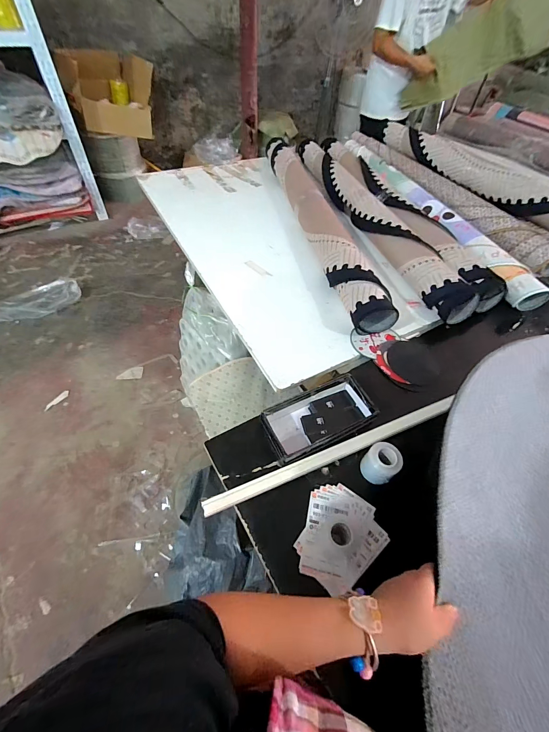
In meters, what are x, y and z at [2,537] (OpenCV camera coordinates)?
(-0.976, 0.614, 1.127)

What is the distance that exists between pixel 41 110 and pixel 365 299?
2327 millimetres

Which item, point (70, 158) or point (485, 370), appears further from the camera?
point (70, 158)

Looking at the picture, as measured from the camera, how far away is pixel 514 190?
1.056m

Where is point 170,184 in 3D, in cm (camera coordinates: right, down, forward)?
(-41.0, -71.5, 123.7)

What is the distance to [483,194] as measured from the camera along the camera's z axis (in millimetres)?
1136

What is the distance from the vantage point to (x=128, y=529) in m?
1.153

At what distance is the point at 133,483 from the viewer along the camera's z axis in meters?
1.247

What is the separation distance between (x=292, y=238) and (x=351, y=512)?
2.761ft

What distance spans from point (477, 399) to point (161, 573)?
116.9cm

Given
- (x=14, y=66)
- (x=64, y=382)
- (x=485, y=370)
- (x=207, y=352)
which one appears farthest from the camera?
(x=14, y=66)

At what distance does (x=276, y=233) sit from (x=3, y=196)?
2074 mm

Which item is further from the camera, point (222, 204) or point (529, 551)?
point (222, 204)

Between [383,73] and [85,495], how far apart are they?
2.578m

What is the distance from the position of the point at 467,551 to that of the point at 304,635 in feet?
0.745

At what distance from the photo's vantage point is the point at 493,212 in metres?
1.072

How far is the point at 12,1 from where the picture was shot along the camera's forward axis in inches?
63.69

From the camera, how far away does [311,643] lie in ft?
0.988

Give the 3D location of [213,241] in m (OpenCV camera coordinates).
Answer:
(-0.197, -0.404, 1.016)

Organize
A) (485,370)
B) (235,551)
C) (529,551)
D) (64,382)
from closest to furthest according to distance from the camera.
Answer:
1. (529,551)
2. (485,370)
3. (235,551)
4. (64,382)

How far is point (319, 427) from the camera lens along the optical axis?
2.095 ft

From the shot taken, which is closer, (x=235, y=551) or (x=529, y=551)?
(x=529, y=551)

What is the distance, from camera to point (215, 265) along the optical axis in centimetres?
94.3
